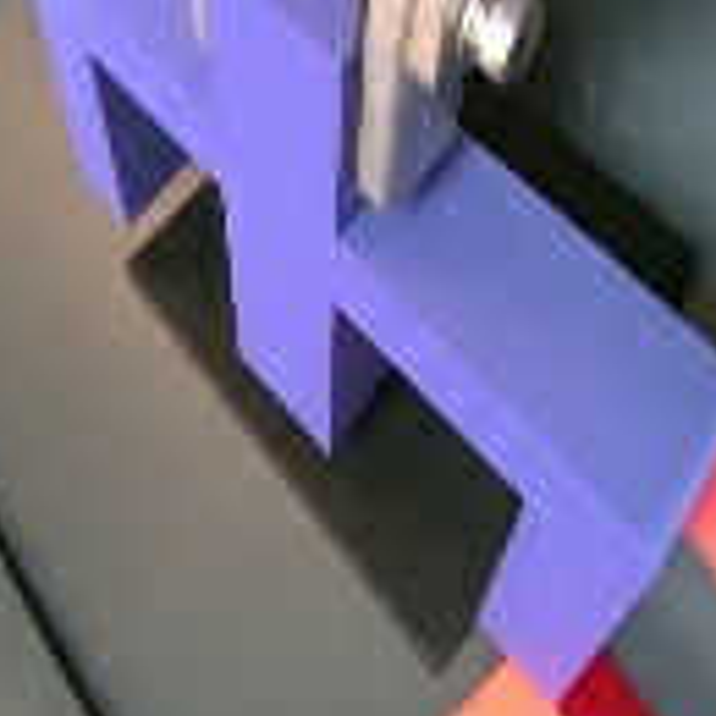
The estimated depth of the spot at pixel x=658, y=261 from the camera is 18.8 cm.
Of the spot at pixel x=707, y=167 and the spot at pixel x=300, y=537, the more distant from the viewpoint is the spot at pixel x=300, y=537.
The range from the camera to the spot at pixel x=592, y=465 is 13.6 cm.
